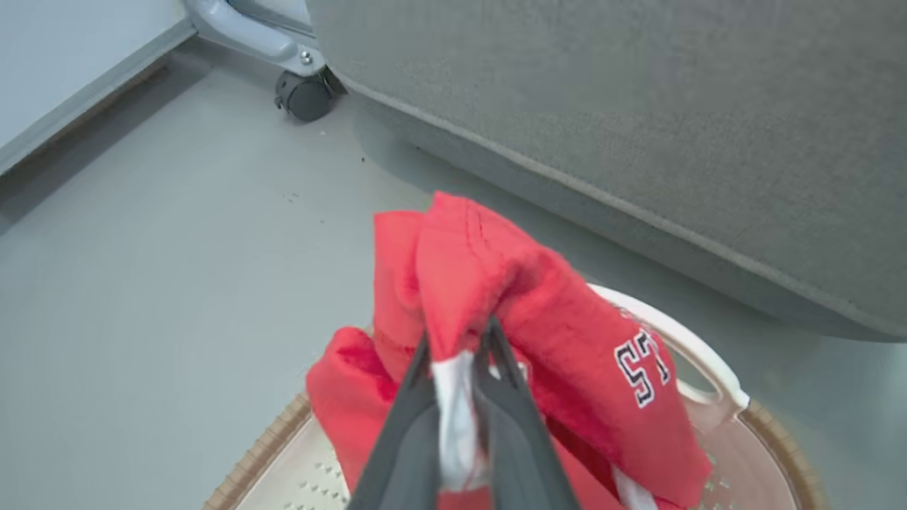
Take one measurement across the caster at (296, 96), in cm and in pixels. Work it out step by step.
Physical span ≈ 6.6 cm
Edges: (275, 97), (333, 95)
Span in the image = √((333 − 275)² + (97 − 95)²) = 58 px
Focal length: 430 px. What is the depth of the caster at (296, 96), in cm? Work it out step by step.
Distance from the camera = focal length × physical span ÷ span in the image = 430 × 6.6 ÷ 58 = 48.9 cm
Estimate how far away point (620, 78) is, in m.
0.23
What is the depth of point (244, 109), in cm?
53.6
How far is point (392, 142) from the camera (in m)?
0.50
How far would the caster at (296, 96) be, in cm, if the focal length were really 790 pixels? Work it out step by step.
Distance from the camera = focal length × physical span ÷ span in the image = 790 × 6.6 ÷ 58 = 89.9 cm
